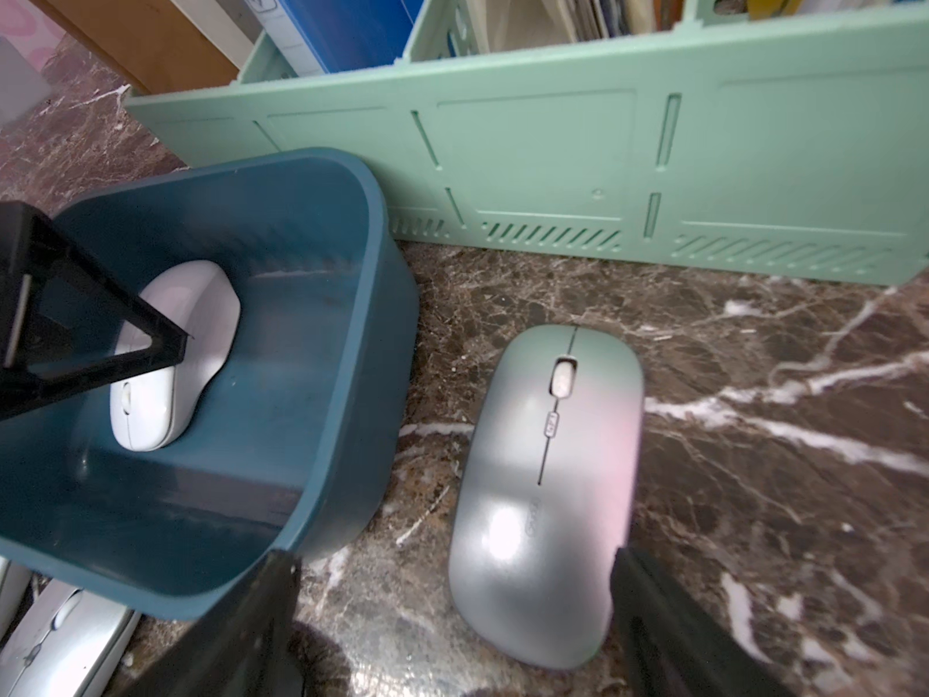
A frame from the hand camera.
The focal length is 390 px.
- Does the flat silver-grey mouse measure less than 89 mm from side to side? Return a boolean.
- true
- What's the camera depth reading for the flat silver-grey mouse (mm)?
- 132 mm
